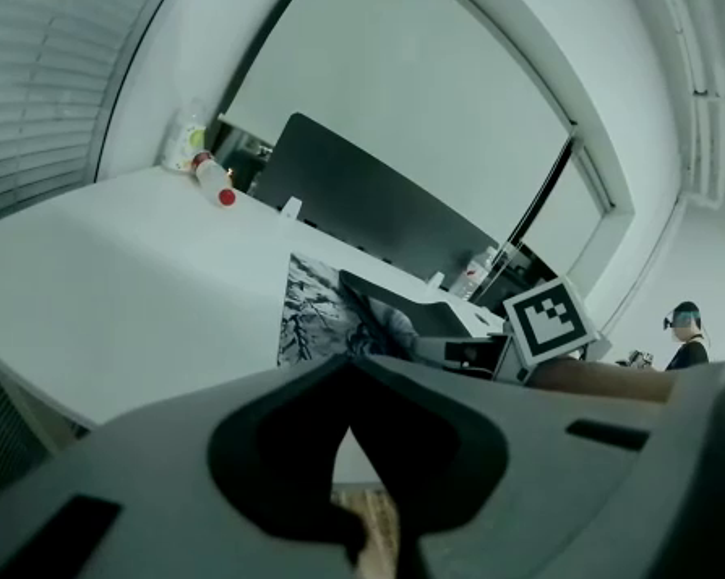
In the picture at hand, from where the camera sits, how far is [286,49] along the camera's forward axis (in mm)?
477

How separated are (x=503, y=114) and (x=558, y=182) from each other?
24.19 inches

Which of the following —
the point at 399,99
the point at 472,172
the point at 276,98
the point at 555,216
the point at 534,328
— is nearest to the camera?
the point at 534,328

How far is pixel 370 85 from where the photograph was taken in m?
0.593

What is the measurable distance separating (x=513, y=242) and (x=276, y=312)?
4.235ft

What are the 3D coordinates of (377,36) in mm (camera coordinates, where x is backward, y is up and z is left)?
(-504, 760, -57)

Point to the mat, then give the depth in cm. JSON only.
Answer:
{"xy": [313, 312], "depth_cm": 36.2}

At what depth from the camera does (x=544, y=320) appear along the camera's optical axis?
0.188 meters

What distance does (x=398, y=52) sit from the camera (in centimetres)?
54.6

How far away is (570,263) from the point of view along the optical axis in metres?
1.443

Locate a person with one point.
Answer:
(683, 334)

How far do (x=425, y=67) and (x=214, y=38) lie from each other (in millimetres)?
641

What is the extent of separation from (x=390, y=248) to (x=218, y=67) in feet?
2.315

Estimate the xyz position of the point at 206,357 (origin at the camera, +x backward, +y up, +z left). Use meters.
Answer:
(-0.209, -0.069, 0.145)

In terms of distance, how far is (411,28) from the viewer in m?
0.503

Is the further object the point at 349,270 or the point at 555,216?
the point at 555,216

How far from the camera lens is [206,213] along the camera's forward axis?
392 mm

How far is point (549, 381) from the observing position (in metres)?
0.184

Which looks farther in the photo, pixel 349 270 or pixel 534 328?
pixel 349 270
